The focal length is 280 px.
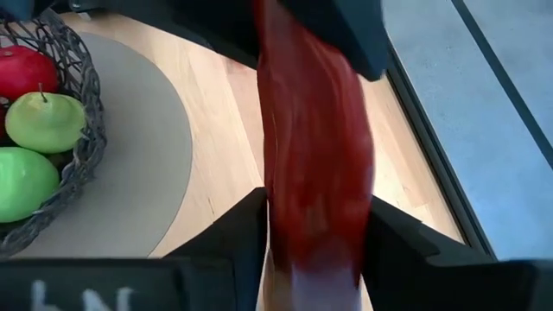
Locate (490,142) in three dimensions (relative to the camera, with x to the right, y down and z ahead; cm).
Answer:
(105.0, -6.3, 134.7)

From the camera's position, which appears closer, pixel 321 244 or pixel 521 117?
pixel 321 244

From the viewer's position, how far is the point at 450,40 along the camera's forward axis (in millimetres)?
1488

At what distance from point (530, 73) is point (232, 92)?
1823mm

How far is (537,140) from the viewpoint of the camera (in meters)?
1.375

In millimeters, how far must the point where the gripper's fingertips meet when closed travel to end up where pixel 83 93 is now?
296

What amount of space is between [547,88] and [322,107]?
6.639ft

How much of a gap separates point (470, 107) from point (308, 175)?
1.647 m

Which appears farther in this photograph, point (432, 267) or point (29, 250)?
point (29, 250)

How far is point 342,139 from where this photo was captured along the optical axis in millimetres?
74

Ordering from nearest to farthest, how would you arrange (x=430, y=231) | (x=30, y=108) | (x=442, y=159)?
(x=430, y=231) < (x=30, y=108) < (x=442, y=159)

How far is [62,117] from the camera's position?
11.89 inches

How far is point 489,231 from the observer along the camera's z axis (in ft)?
4.018

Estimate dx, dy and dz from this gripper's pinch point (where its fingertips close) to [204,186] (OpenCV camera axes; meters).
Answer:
(-0.107, 0.023, 0.258)

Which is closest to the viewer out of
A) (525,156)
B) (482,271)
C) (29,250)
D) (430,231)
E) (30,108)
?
(482,271)

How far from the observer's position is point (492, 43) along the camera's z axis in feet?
4.959

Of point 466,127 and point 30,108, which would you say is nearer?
point 30,108

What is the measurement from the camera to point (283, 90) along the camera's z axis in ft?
0.242

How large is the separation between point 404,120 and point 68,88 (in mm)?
481

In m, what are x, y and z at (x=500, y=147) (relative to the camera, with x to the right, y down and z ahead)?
(1.099, -0.037, 1.344)

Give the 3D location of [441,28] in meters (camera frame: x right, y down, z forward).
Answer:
(0.900, -0.692, 1.503)

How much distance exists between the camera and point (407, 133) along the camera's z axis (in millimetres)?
418

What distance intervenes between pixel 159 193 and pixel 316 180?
32.8 centimetres

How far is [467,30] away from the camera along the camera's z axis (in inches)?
59.72

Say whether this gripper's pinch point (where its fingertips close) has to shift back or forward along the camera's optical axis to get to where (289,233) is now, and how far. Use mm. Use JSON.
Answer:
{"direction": "back", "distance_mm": 26}

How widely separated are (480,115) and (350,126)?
1.662 metres

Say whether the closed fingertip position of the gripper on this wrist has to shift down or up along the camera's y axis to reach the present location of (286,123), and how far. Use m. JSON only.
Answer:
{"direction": "up", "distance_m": 0.027}
